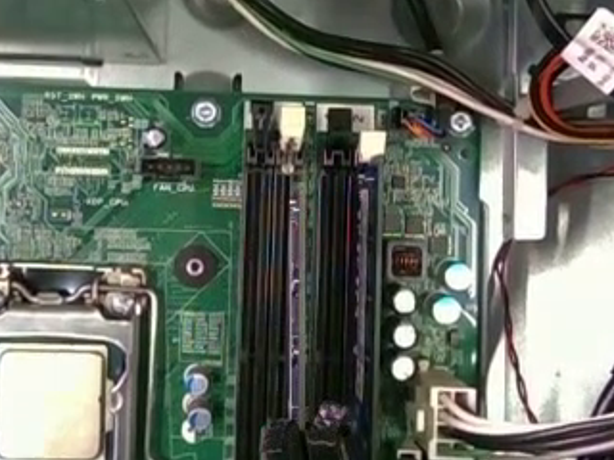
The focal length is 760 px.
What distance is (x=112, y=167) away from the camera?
212 mm

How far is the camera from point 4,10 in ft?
0.51

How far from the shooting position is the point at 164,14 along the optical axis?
21.0 cm

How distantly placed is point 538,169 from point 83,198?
5.22 inches

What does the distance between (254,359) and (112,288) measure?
0.04 metres

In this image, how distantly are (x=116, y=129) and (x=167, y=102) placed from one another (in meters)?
0.02

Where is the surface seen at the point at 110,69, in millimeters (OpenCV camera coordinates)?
(-57, -47, 215)

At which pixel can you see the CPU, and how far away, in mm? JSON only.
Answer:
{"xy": [52, 405], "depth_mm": 208}

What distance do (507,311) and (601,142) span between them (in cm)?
5.9

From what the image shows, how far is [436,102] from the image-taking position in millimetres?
217

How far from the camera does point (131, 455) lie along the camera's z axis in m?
0.21

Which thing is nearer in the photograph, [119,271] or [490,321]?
[119,271]

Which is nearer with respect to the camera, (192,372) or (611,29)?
(611,29)

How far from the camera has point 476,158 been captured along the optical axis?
222 mm

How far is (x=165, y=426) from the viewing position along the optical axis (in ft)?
0.71

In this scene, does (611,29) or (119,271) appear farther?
(119,271)

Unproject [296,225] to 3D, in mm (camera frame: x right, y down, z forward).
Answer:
(-3, -2, 212)

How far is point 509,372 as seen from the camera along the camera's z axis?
23.6 centimetres
